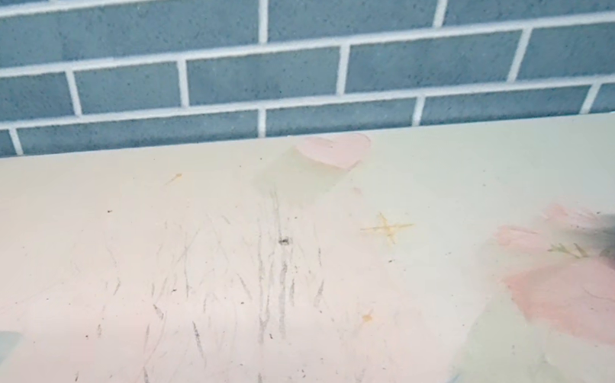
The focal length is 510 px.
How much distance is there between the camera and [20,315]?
249mm

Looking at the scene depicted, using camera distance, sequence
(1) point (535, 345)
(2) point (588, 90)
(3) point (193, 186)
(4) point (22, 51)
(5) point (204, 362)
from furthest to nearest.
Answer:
1. (2) point (588, 90)
2. (4) point (22, 51)
3. (3) point (193, 186)
4. (1) point (535, 345)
5. (5) point (204, 362)

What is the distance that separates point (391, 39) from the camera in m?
0.433

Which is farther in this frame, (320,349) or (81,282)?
(81,282)

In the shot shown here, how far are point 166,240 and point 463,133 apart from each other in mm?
226

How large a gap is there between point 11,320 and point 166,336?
90mm

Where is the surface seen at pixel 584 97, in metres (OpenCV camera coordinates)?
(0.197, -0.056, 0.479)

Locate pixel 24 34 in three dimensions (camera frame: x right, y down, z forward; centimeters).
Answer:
(-21.8, -11.4, 38.8)

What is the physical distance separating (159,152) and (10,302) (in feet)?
0.541

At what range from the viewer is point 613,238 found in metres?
0.325

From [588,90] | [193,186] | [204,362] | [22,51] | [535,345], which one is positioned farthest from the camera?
[588,90]

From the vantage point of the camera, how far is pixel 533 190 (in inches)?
14.24

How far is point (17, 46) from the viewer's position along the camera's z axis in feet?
1.284

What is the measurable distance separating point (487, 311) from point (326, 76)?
0.226 meters

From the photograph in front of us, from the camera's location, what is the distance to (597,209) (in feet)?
1.142

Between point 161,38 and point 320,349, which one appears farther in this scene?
point 161,38

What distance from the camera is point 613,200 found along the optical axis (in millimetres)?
356

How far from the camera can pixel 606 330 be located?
0.268 m

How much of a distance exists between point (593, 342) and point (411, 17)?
0.817 ft

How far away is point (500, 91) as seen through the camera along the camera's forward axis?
1.531ft

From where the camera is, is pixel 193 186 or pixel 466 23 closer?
pixel 193 186

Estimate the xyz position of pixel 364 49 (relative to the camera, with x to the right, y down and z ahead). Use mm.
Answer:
(34, -92, 433)

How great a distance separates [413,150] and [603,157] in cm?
11.1
